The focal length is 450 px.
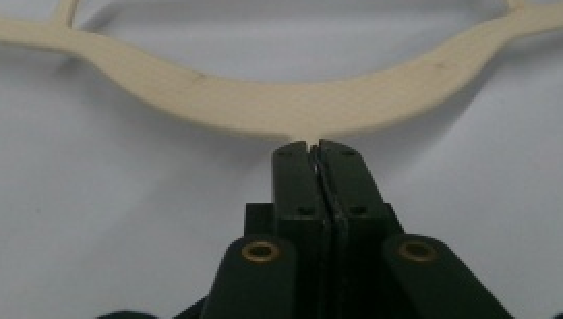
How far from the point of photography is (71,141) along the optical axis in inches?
5.65

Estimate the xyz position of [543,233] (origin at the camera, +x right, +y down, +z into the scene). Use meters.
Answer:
(0.078, 0.022, 0.136)

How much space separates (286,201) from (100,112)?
0.09 meters

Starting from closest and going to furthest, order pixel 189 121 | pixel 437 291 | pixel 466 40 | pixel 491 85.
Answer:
pixel 437 291 → pixel 189 121 → pixel 466 40 → pixel 491 85

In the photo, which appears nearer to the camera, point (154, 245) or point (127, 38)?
point (154, 245)

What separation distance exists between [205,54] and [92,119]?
1.74 inches

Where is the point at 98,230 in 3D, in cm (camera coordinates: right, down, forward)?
(-5.5, 2.1, 13.3)

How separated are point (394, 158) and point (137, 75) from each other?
81mm

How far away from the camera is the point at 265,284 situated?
0.210 feet

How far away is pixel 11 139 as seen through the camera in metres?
0.14

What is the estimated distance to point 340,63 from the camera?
157mm

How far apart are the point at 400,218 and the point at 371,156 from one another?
0.02 meters

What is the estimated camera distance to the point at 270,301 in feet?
0.20

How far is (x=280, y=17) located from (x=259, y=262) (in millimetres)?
117

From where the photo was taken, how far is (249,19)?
16.3 cm

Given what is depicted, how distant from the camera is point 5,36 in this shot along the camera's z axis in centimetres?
14.4

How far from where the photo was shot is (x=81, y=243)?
13.1 cm

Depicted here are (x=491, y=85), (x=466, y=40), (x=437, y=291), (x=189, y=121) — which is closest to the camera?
(x=437, y=291)

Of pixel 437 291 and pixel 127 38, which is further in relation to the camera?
pixel 127 38

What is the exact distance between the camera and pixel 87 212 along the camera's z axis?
0.442 ft

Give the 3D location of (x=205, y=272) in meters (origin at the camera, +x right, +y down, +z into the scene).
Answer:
(-0.022, 0.032, 0.129)

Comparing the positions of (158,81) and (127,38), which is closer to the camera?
(158,81)

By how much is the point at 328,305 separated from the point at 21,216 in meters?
0.10
